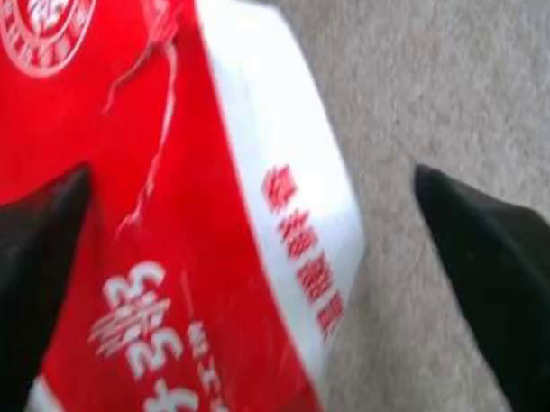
depth to the spot at column 400, row 145: 6.7 inches
depth to the spot at column 50, row 72: 4.6 inches
depth to the spot at column 45, row 76: 4.6 inches
depth to the spot at column 59, row 76: 4.6 inches
depth to the spot at column 508, row 353: 3.9 inches
depth to the spot at column 59, row 49: 4.6 inches
